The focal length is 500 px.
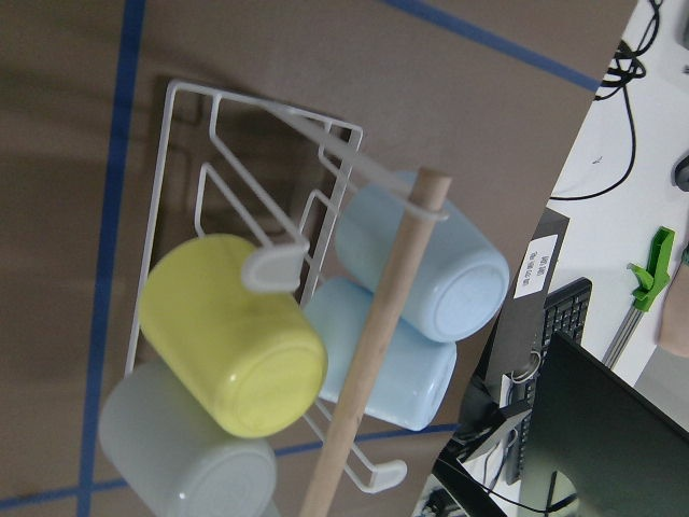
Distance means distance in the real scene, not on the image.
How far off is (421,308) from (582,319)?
67.8 cm

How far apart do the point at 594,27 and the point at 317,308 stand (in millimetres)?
352

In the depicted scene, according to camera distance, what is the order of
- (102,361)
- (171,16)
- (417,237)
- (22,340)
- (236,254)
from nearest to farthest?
1. (417,237)
2. (236,254)
3. (171,16)
4. (22,340)
5. (102,361)

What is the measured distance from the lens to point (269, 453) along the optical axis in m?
0.25

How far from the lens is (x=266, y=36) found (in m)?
0.30

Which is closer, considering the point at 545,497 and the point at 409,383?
the point at 409,383

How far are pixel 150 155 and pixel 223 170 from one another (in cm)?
4.6

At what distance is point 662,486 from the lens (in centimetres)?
46.7

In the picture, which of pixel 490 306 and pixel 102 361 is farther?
pixel 102 361

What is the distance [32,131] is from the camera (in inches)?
10.64

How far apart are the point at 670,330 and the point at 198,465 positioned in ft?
3.45

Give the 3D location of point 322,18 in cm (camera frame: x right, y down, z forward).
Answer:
(-1.5, -15.1, 31.6)

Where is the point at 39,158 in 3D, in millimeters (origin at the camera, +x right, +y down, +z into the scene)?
(-171, -55, 277)

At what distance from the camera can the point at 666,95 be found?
26.96 inches

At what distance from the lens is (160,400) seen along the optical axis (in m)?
0.25

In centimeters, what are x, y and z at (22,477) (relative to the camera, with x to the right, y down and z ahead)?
(-23.7, 16.2, 36.2)

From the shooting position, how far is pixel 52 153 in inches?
11.00

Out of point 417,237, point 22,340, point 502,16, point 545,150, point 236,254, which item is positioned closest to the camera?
point 417,237

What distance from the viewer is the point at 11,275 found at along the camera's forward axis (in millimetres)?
297

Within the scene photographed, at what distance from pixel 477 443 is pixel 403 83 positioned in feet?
1.98

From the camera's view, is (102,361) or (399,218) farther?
(102,361)

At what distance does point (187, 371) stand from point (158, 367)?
6.1 cm

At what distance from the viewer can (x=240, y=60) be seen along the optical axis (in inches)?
11.98
